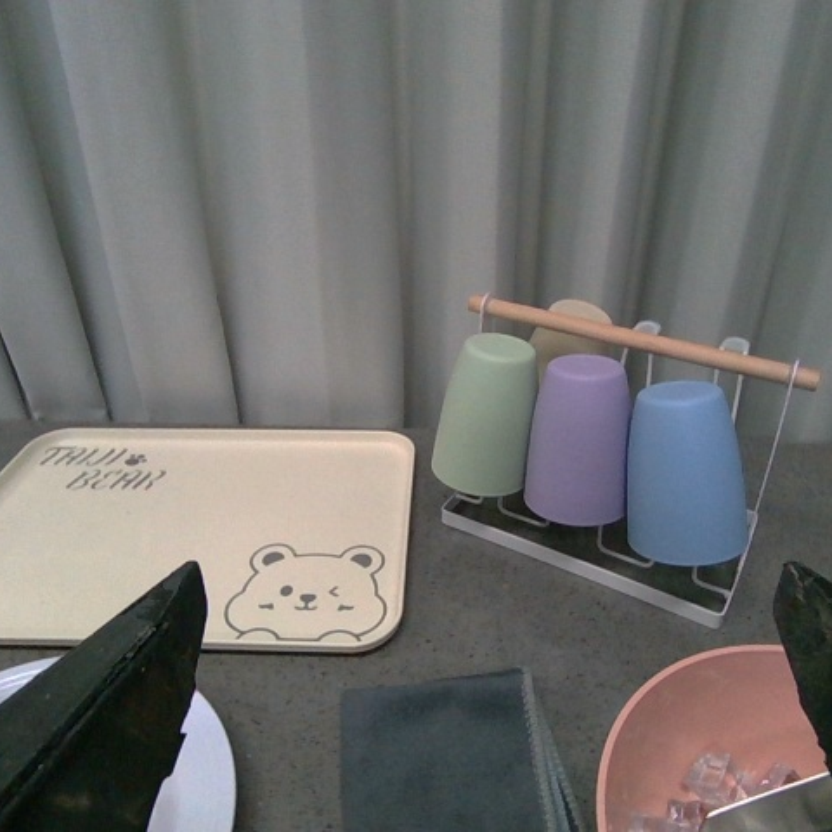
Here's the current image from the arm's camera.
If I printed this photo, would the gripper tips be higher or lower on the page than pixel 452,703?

higher

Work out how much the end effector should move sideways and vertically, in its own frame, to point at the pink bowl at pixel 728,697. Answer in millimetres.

right: 145 mm, then down: 218 mm

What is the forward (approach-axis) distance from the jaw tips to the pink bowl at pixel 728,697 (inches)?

about 6.0 in

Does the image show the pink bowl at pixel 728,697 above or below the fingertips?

below

